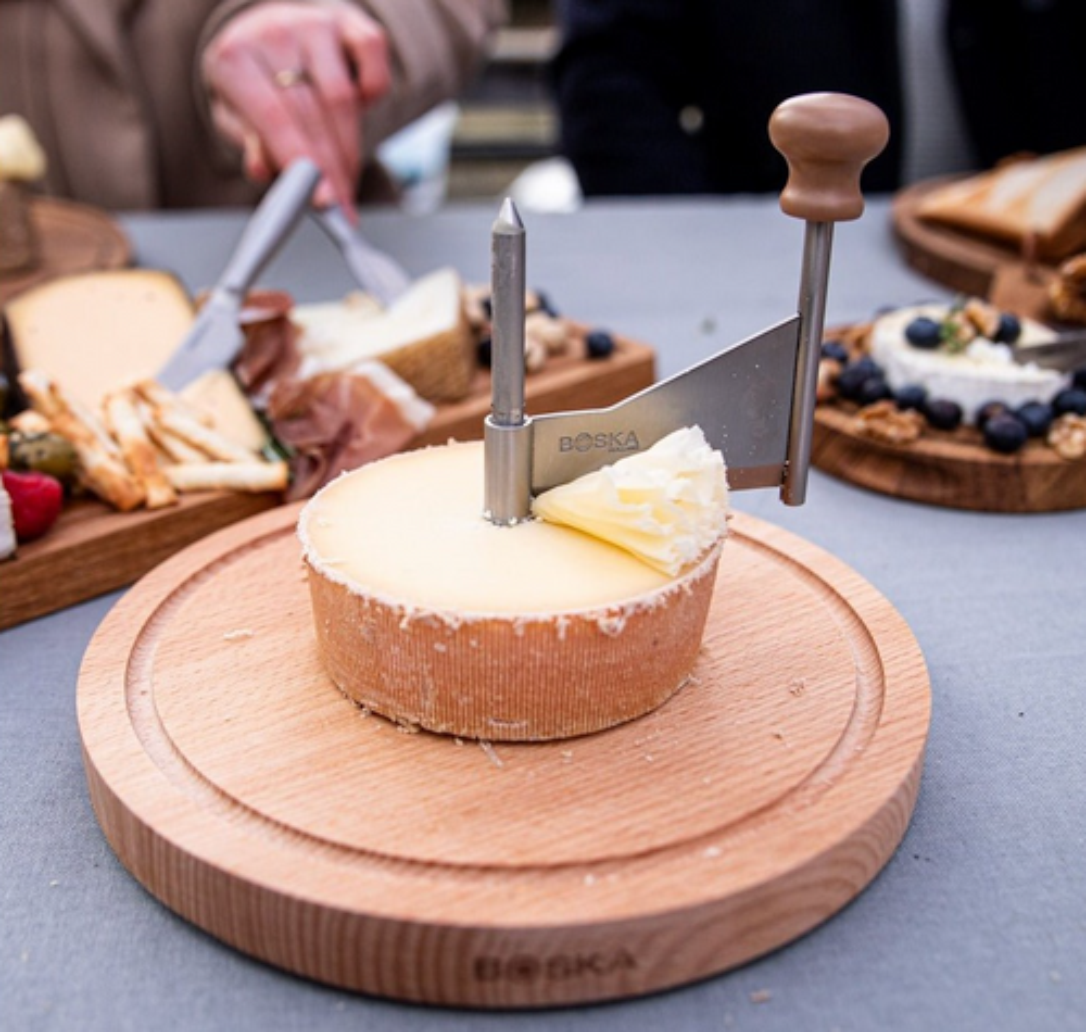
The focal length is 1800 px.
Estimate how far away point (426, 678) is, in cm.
45.8
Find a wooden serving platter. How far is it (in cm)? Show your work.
Position in the image: (483, 813)
Endpoints: (92, 781), (913, 794)
Span in pixels = sqrt((913 - 92)^2 + (794 - 781)^2) = 821 px
Actual span ≈ 19.9 cm
Distance = focal length * actual span / span in pixels = 1800 * 19.9 / 821 = 43.6 cm
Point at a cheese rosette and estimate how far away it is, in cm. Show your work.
Position in the image: (650, 502)
Endpoints: (535, 513), (726, 492)
Span in pixels = sqrt((726 - 535)^2 + (513 - 492)^2) = 192 px
Actual span ≈ 5.0 cm
Distance = focal length * actual span / span in pixels = 1800 * 5.0 / 192 = 46.9 cm
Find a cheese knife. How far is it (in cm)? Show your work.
Position in the image: (720, 385)
Endpoints: (494, 520), (885, 142)
Span in pixels = sqrt((885 - 494)^2 + (520 - 142)^2) = 544 px
Actual span ≈ 14.6 cm
Distance = focal length * actual span / span in pixels = 1800 * 14.6 / 544 = 48.3 cm
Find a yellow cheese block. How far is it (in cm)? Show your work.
Position in the image: (489, 609)
Endpoints: (302, 548), (689, 670)
Span in pixels = sqrt((689 - 302)^2 + (670 - 548)^2) = 406 px
Actual span ≈ 10.4 cm
Distance = focal length * actual span / span in pixels = 1800 * 10.4 / 406 = 46.1 cm
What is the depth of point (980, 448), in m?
0.635
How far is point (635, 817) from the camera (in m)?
0.431
